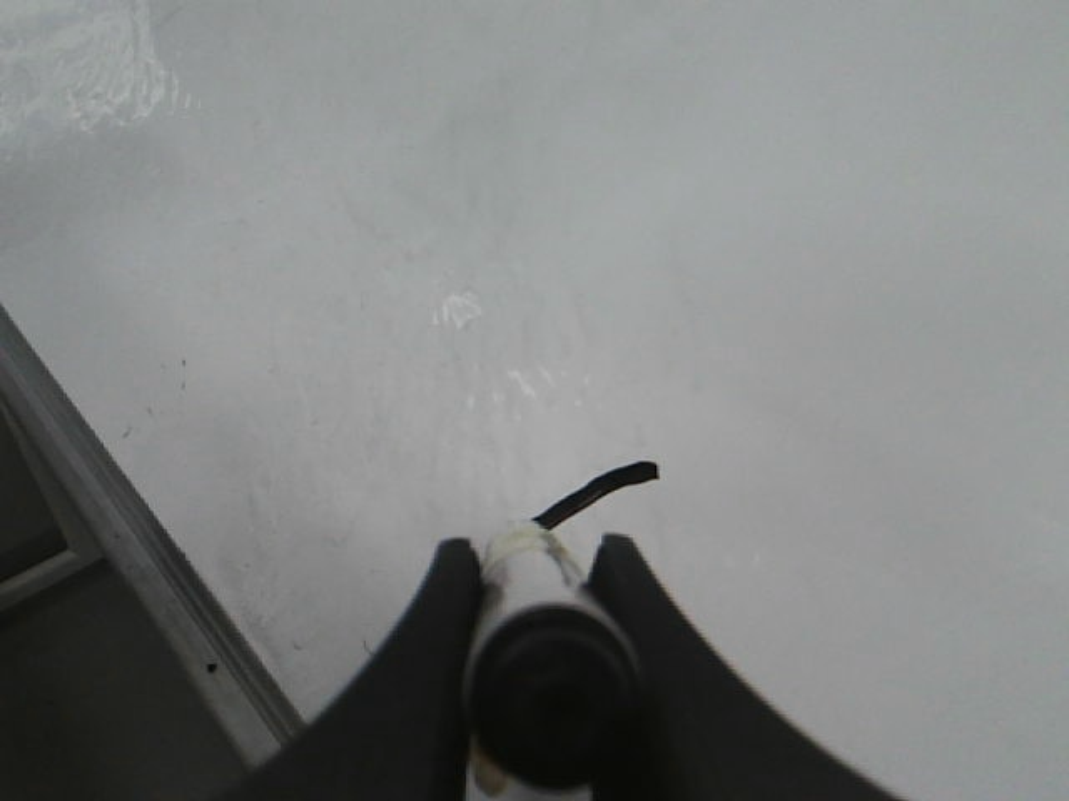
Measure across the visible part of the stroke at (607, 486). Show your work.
Real span ~ 3.3 cm
Endpoints: (533, 521), (657, 463)
Apparent span = sqrt((657 - 533)**2 + (521 - 463)**2) = 137 px
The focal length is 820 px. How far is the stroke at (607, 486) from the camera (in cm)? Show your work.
Distance from the camera = focal length * real span / apparent span = 820 * 3.3 / 137 = 19.8 cm
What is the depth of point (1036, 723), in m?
0.143
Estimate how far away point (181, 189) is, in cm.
27.6
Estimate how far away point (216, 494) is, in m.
0.243
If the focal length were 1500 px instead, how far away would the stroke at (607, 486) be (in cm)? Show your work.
Distance from the camera = focal length * real span / apparent span = 1500 * 3.3 / 137 = 36.1 cm
